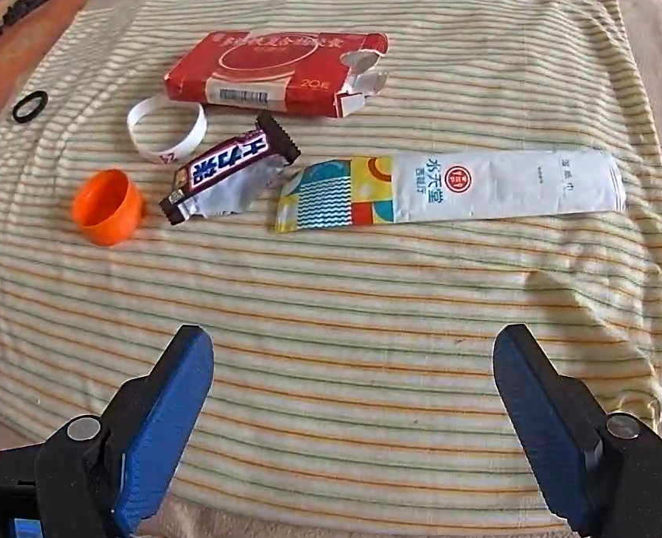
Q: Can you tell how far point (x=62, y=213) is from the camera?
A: Depth: 30.2 centimeters.
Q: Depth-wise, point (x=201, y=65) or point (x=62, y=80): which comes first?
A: That would be point (x=201, y=65).
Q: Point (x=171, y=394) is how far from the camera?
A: I'd say 9.3 centimeters.
